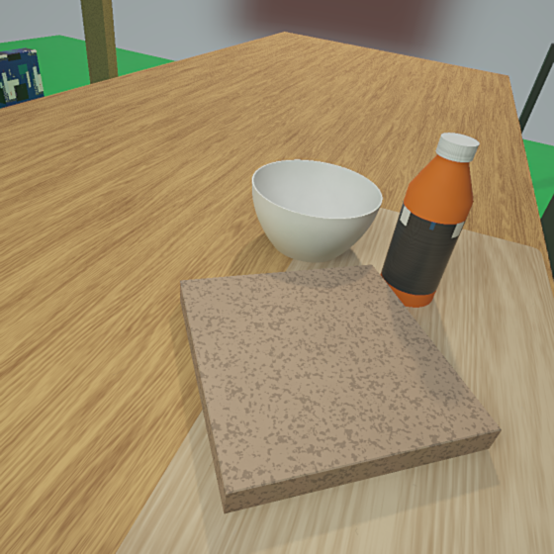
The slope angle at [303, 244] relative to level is 66 degrees.
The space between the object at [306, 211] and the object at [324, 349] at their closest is 23 mm.
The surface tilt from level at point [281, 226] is 76 degrees.
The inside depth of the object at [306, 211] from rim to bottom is 66 mm.
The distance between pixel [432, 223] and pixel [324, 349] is 143 mm.
